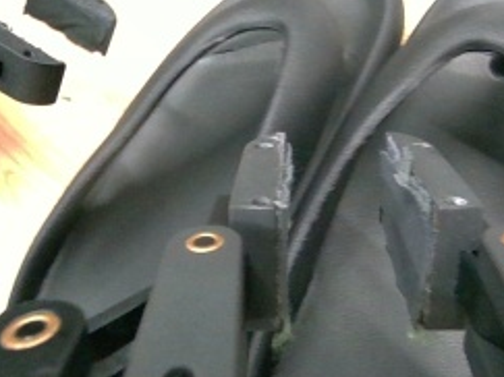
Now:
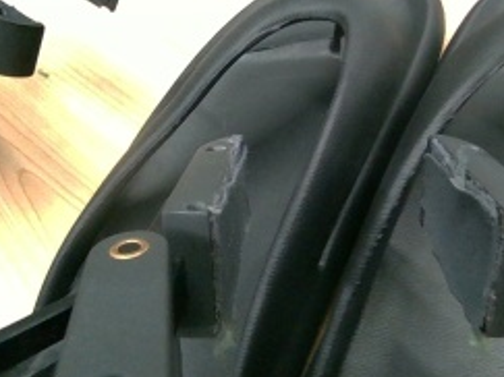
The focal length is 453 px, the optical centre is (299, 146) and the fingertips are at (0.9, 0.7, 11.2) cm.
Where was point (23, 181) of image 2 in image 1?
[9, 180]
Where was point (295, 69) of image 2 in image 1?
[256, 71]
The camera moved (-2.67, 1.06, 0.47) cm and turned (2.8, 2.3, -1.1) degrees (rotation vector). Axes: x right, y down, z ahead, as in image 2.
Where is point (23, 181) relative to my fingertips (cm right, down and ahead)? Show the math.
Match in image 1: (9, 180)
Lens distortion: small
Without the rotation = (9, 180) rotated by (-2.8, -2.3, 1.1) degrees = (-20, 198)
Parallax in x = -20 - 23 = -43 px
Pixels from centre = -20 - 299 = -319 px
Depth = (focal length * move right - pixels from centre * move ahead) / parallax = (453 * (-2.67) - (-319) * 0.47) / (-43) = (-1209.51 - (-149.93)) / (-43) = -1059.58 / (-43) = 24.6 cm
Right of the camera: about -15.1 cm
Down from the camera: about 1.9 cm
Offset = (right, down, depth) - fingertips = (-15.1, 1.9, 24.6) - (0.9, 0.7, 11.2) = (-16.0, 1.2, 13.4) cm
Would closing now pinch that exact spot? no
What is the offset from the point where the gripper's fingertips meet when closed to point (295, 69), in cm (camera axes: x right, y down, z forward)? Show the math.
Match in image 1: (256, 71)
Lens distortion: small
Without the rotation = (256, 71) rotated by (-2.8, -2.3, 1.1) degrees = (239, 92)
Parallax in x = 239 - 295 = -56 px
Pixels from centre = 239 - 299 = -60 px
Depth = (focal length * move right - pixels from centre * move ahead) / parallax = (453 * (-2.67) - (-60) * 0.47) / (-56) = (-1209.51 - (-28.2)) / (-56) = -1181.31 / (-56) = 21.1 cm
Right of the camera = (x - centre x) * depth / focal length = (295 - 299) * 21.1 / 453 = -0.2 cm
Down from the camera = (y - centre y) * depth / focal length = (69 - 146) * 21.1 / 453 = -3.6 cm
Offset = (right, down, depth) - fingertips = (-0.2, -3.6, 21.1) - (0.9, 0.7, 11.2) = (-1.1, -4.3, 9.9) cm
Would closing now pinch that exact spot? no
